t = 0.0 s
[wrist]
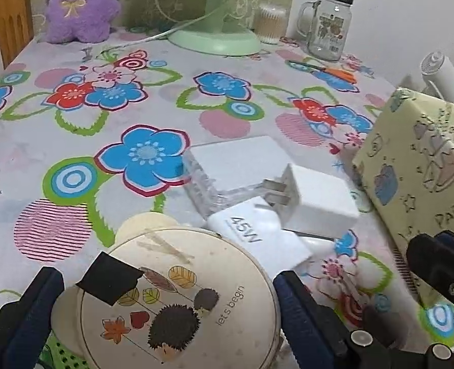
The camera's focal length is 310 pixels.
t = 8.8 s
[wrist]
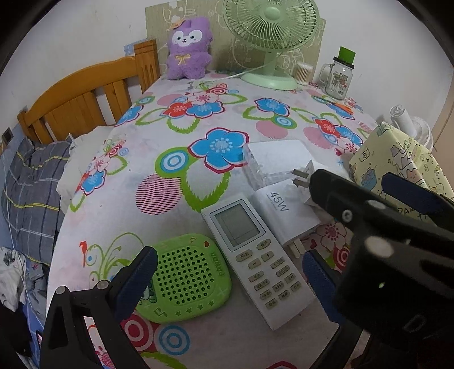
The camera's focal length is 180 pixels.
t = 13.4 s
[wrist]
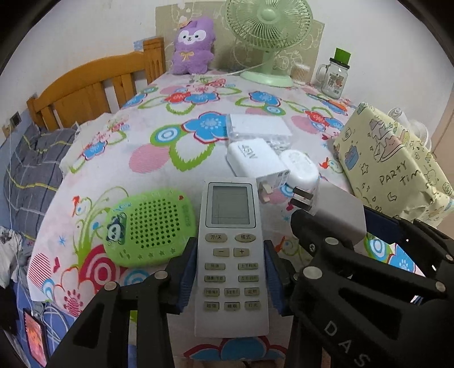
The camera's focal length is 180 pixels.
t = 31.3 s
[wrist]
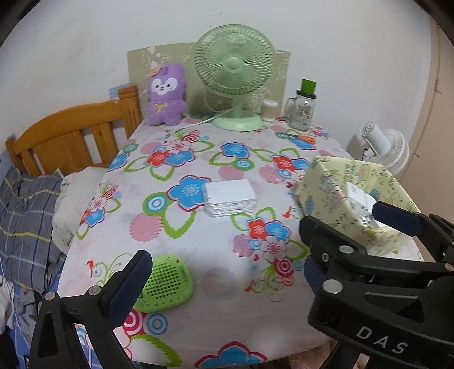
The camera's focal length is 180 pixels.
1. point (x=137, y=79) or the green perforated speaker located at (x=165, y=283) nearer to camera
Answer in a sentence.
Comparing how far point (x=137, y=79) and the green perforated speaker located at (x=165, y=283) are from the camera, the nearer is the green perforated speaker located at (x=165, y=283).
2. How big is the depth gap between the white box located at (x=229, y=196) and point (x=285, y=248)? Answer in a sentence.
The additional distance from the camera to the white box located at (x=229, y=196), beyond point (x=285, y=248), is 3.8 cm.
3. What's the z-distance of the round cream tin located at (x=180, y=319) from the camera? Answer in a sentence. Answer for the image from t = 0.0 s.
From the lens, the round cream tin located at (x=180, y=319) is about 10.1 cm away.
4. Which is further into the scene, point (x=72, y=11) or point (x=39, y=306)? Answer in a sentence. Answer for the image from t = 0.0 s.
Depth comparison of point (x=72, y=11) and point (x=39, y=306): the farther is point (x=72, y=11).
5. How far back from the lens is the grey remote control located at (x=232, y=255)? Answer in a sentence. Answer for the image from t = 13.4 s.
By my estimate, the grey remote control located at (x=232, y=255) is 10.8 cm from the camera.
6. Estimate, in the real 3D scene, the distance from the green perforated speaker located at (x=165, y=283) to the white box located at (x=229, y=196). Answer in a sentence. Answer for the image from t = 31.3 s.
The green perforated speaker located at (x=165, y=283) and the white box located at (x=229, y=196) sit about 16.1 cm from each other.
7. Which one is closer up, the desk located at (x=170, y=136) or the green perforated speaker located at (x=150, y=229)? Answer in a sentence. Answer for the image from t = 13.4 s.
Comparing the desk located at (x=170, y=136) with the green perforated speaker located at (x=150, y=229), the nearer to the camera is the green perforated speaker.
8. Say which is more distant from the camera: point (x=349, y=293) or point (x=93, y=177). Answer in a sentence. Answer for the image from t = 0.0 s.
Of point (x=349, y=293) and point (x=93, y=177), the one farther from the camera is point (x=93, y=177).
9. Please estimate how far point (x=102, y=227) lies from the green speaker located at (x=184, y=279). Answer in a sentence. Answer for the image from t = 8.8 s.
The estimated distance from the green speaker located at (x=184, y=279) to point (x=102, y=227) is 11.4 cm.
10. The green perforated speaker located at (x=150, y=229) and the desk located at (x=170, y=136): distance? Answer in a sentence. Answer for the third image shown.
Measured in 3D, the distance from the green perforated speaker located at (x=150, y=229) to the desk located at (x=170, y=136) is 14.8 cm.
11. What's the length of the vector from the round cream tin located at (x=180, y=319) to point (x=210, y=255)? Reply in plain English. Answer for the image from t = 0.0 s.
Straight-line distance, the round cream tin located at (x=180, y=319) to point (x=210, y=255): 2.9 cm.
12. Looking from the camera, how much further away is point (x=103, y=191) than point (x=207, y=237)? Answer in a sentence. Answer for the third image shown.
The distance from the camera to point (x=103, y=191) minus the distance to point (x=207, y=237) comes out to 5.2 cm.
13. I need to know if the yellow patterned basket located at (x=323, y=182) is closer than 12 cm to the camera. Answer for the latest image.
No.
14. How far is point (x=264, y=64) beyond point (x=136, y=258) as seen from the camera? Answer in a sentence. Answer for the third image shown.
The distance from the camera to point (x=264, y=64) minus the distance to point (x=136, y=258) comes out to 28.9 cm.
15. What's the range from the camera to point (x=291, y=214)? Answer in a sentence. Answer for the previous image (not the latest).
Seen from the camera, point (x=291, y=214) lies at a depth of 16.7 cm.
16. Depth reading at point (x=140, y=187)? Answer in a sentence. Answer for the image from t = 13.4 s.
The camera is separated from point (x=140, y=187) by 17.2 cm.
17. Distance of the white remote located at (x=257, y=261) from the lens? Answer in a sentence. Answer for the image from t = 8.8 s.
The estimated depth of the white remote located at (x=257, y=261) from the camera is 13.1 cm.
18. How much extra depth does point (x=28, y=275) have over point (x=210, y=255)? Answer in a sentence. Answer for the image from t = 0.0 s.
Relative to point (x=210, y=255), point (x=28, y=275) is further back by 3.9 cm.
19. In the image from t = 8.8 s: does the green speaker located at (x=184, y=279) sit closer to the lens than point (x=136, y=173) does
Yes.
